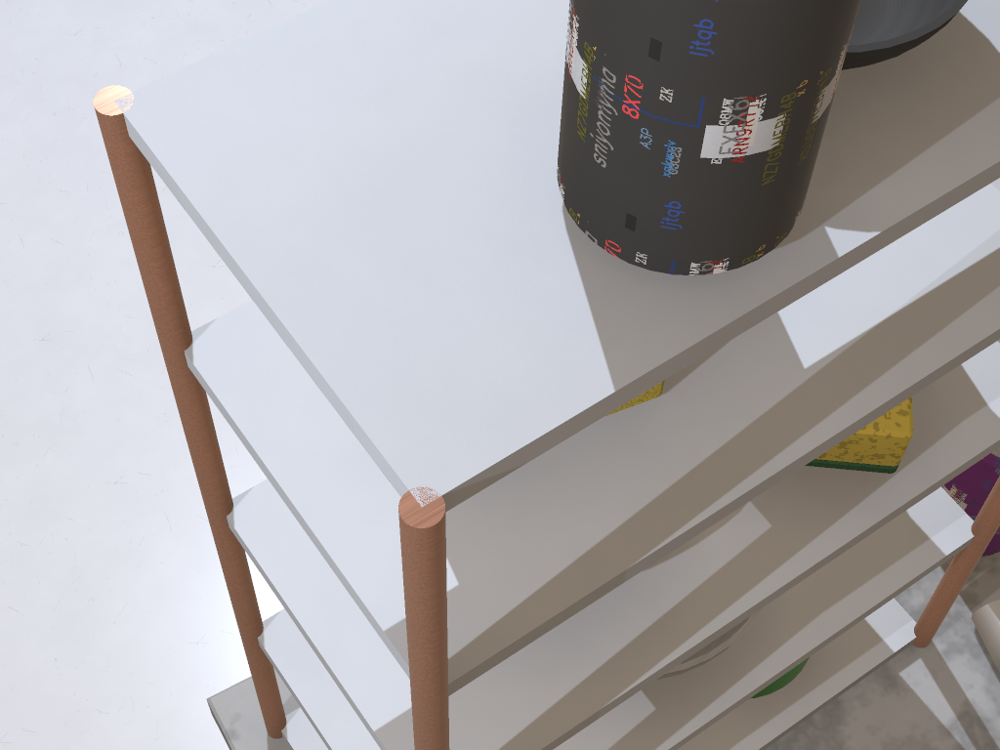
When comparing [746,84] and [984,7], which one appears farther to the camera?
[984,7]

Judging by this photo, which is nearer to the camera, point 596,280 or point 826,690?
point 596,280

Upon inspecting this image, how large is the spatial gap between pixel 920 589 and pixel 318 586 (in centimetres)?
47.9

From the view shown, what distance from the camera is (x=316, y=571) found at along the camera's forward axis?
0.744 metres

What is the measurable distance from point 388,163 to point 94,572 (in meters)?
1.403

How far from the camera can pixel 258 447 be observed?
0.619 metres

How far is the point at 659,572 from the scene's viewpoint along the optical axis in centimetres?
74.7

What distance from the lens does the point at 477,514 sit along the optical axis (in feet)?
1.988

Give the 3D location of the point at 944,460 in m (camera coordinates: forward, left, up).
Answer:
(0.782, -0.212, -0.041)

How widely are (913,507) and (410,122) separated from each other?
501mm

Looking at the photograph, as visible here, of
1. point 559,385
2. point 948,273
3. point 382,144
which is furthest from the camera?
point 948,273

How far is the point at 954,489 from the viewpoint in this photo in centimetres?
101.8

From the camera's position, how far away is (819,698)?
1008mm

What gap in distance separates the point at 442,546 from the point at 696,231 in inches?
4.54

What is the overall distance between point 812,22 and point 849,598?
54.0cm

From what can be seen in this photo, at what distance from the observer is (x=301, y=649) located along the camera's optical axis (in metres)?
0.871

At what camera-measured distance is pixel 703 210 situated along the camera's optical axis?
0.462 metres

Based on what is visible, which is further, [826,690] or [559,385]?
[826,690]

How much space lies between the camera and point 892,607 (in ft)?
3.418

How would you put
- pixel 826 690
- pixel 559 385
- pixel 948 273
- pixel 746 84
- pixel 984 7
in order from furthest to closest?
pixel 826 690
pixel 948 273
pixel 984 7
pixel 559 385
pixel 746 84

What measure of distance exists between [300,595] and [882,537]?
350mm

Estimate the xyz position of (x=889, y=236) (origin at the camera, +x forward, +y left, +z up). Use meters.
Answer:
(0.513, -0.121, 0.043)

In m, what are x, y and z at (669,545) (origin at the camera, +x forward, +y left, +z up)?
(0.604, -0.062, -0.063)
